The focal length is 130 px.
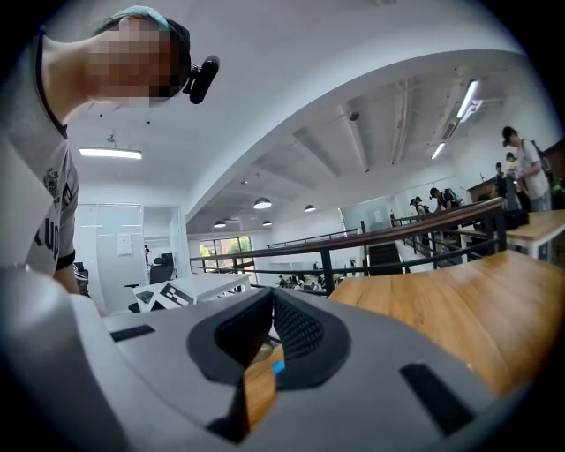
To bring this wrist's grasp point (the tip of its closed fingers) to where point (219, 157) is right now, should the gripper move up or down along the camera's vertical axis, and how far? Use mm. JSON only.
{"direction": "up", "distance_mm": 1144}

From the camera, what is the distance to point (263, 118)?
1251 mm

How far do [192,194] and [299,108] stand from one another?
2.899 metres

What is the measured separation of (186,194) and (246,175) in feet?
6.315

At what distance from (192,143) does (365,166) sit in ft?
18.787

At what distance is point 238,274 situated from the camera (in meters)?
1.406

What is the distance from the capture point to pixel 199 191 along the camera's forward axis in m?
2.450

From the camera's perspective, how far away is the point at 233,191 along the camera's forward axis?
16.131 feet

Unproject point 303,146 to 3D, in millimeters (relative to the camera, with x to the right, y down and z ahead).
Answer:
(757, -2187, 3294)

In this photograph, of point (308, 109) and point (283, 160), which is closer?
point (308, 109)

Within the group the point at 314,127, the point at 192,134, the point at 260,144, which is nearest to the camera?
the point at 260,144

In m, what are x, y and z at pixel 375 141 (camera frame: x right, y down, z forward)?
(3.145, -2.650, 3.195)

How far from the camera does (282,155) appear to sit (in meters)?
3.635

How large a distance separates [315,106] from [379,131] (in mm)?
3580

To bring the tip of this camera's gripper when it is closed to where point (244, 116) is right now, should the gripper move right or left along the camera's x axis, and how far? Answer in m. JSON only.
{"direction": "left", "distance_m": 0.424}

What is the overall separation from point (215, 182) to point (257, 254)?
4.503 ft

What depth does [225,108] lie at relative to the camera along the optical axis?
5.696ft

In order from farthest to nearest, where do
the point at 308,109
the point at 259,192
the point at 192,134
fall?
the point at 259,192 > the point at 192,134 > the point at 308,109

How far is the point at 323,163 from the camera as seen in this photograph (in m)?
4.278

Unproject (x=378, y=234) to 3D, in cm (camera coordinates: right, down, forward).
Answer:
(62.6, 5.2, 69.5)

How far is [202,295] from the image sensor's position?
2.828ft

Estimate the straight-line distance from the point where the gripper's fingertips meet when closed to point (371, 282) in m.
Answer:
0.709

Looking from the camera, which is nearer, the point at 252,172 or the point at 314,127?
the point at 314,127

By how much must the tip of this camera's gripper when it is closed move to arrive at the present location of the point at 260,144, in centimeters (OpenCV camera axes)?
(-15.6, -95.9, 123.4)

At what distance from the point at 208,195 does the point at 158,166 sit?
76.76 inches

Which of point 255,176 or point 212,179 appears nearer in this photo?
point 212,179

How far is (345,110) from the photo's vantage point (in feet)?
7.095
